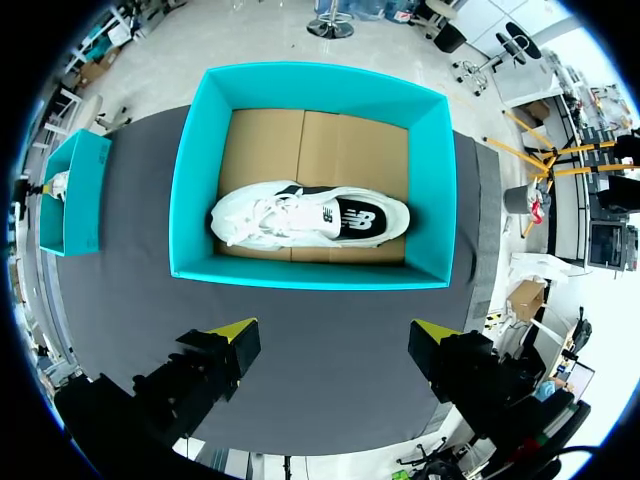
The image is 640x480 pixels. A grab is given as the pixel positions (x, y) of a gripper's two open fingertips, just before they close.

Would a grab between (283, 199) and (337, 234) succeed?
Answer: No

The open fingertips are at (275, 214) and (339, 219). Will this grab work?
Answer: No

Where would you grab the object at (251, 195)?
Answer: [[305, 185], [315, 248]]

